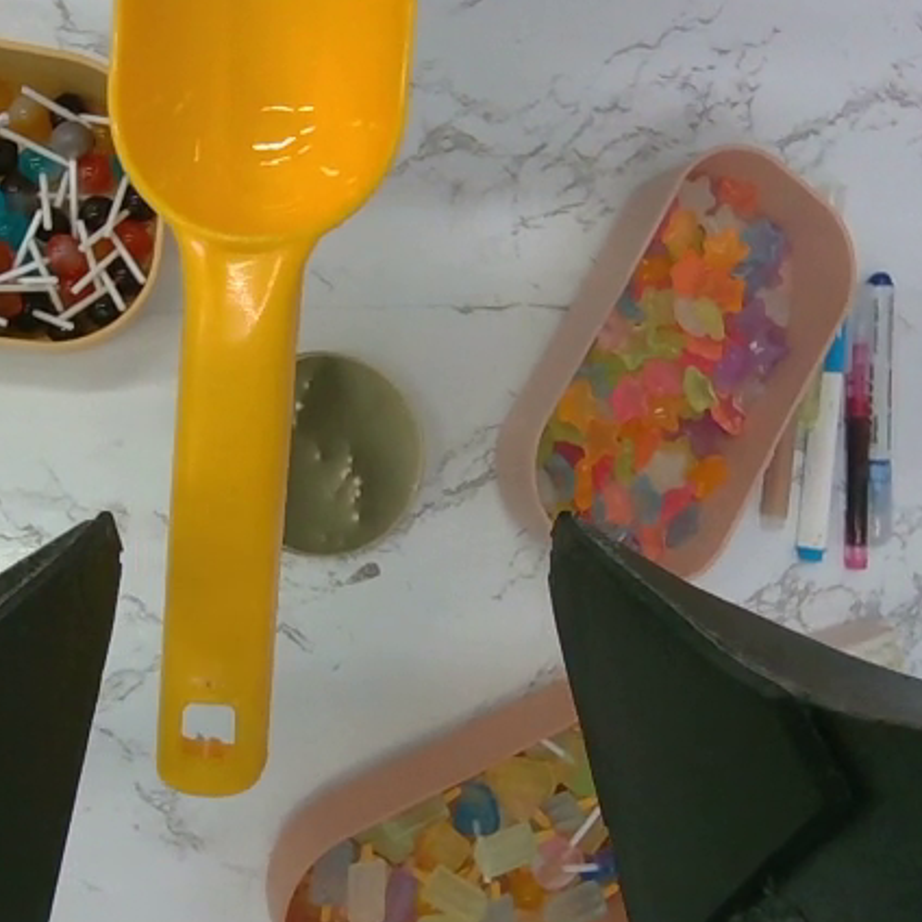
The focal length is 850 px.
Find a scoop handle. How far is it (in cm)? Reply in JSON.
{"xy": [240, 292], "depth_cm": 16.2}
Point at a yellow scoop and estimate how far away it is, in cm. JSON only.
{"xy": [264, 20], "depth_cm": 17.7}
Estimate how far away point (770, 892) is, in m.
0.075
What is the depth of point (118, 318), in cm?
32.1
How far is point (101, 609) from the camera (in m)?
0.140
